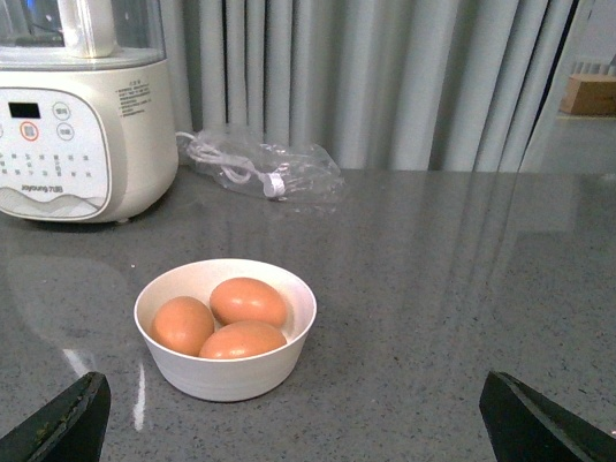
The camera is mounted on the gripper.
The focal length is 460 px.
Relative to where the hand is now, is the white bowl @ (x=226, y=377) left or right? left
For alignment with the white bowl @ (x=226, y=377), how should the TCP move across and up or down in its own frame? left: 2.2 cm, then down: 11.0 cm
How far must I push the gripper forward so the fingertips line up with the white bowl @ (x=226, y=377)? about 12.5 cm
